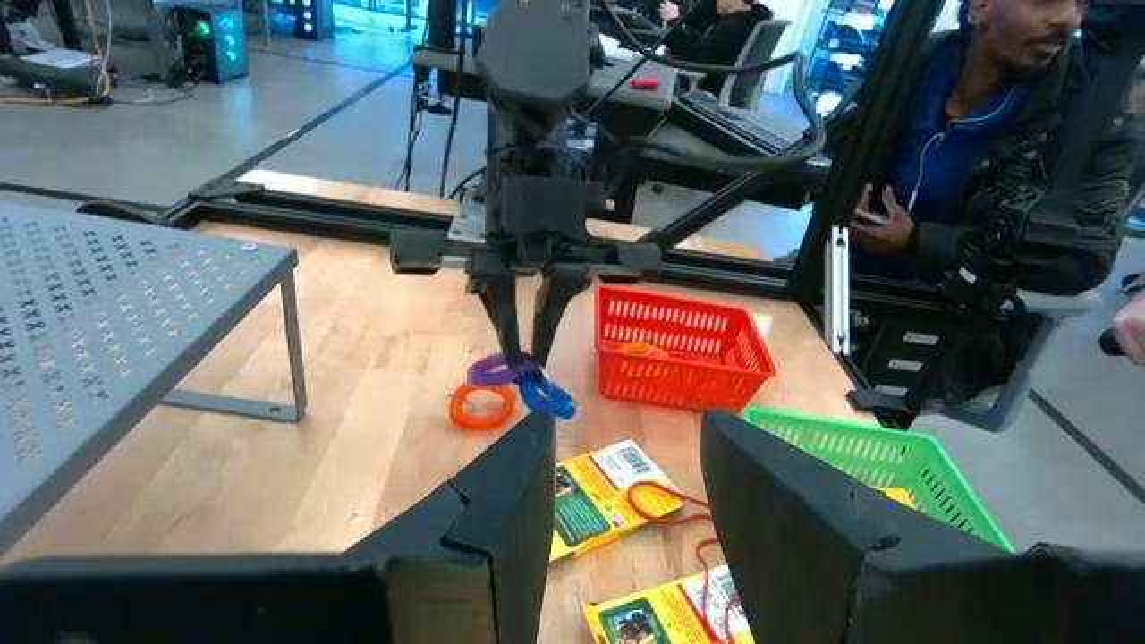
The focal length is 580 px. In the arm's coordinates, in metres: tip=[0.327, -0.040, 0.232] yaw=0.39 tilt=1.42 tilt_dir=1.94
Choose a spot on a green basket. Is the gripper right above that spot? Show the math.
Green basket: at (897, 458)
Where the gripper would land: below the picture
Error right in the picture ≈ 0.263 m
Error up in the picture ≈ 0.247 m
Picture right, in the arm's axes = (cos(yaw), sin(yaw)) = (cos(0.39), sin(0.39)) = (0.925, 0.380)
Picture up, in the arm's axes = (-sin(yaw), cos(yaw)) = (-0.380, 0.925)
Move = error right * picture right + error up * picture up = 0.263 * (0.925, 0.380) + 0.247 * (-0.380, 0.925) = (0.149, 0.328) m
New position = tip + move = (0.327, -0.040) + (0.149, 0.328) = (0.476, 0.288) m
Length of the move = sqrt(0.149^2 + 0.328^2) = 0.360 m
Lined up (within 0.02 m)? 0.360 >= 0.02, so no
